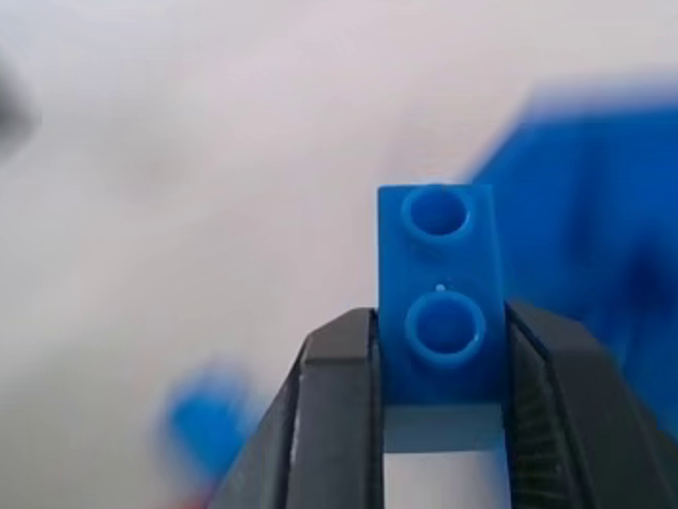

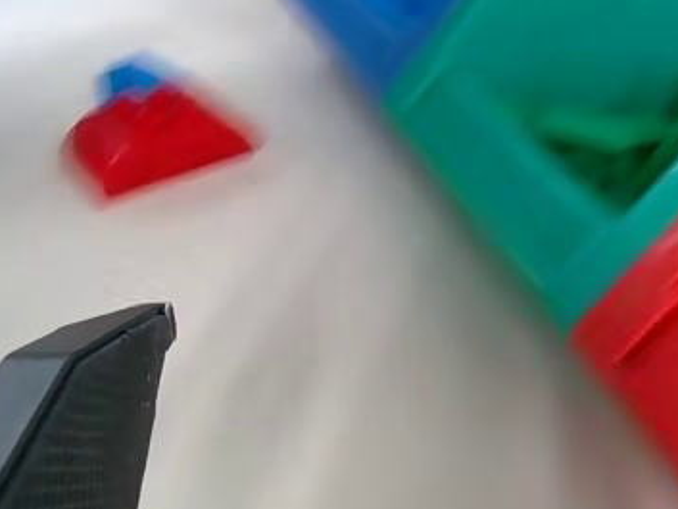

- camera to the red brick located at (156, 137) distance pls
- The range from the camera to the red brick located at (156, 137) is 27 centimeters.
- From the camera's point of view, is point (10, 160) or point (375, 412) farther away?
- Measured from the camera, the farther of point (375, 412) and point (10, 160) is point (10, 160).
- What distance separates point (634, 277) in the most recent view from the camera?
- From where the picture was taken, point (634, 277) in the most recent view is about 18 centimeters away.
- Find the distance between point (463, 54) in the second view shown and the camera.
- Seen from the camera, point (463, 54) in the second view shown lies at a depth of 26 centimeters.
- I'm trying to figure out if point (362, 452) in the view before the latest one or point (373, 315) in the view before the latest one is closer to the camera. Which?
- Looking at point (362, 452) in the view before the latest one and point (373, 315) in the view before the latest one, the camera sits closer to point (362, 452) in the view before the latest one.
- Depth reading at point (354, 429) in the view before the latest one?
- The camera's distance to point (354, 429) in the view before the latest one comes out to 7 centimeters.
